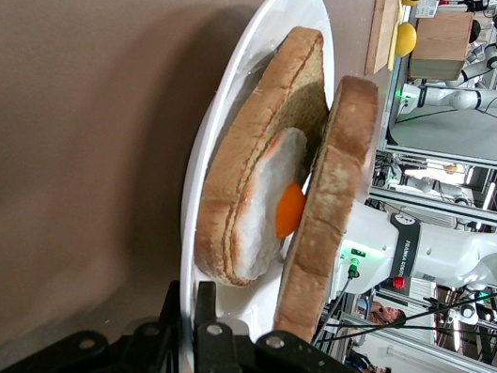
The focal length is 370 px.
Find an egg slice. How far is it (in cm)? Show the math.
Pixel: (276, 169)
Opposite edges: (251, 278), (293, 128)
Size in pixels = sqrt((293 - 251)^2 + (278 - 128)^2) = 156 px
Real size ≈ 8.8 cm
Depth = focal length * real size / size in pixels = 370 * 8.8 / 156 = 20.9 cm
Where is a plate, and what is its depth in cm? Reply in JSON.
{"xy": [295, 5], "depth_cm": 18.1}
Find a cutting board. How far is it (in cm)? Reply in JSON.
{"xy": [383, 15], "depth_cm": 65.2}
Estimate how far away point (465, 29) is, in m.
2.624
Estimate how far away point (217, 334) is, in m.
0.115
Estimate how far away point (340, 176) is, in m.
0.162
